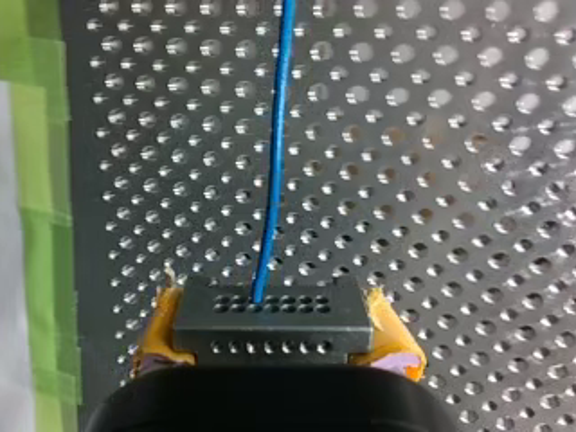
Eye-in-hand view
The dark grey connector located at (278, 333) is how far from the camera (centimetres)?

I'd estimate 10.7 centimetres.

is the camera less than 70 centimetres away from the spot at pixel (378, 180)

yes

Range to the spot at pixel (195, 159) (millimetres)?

Looks like 314 millimetres.

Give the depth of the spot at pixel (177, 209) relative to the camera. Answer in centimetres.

Somewhere near 32.8 centimetres.

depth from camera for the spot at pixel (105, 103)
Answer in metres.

The camera is 0.318 metres from the spot at pixel (105, 103).

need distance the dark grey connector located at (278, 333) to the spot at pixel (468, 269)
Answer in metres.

Roughly 0.211 metres in a straight line.

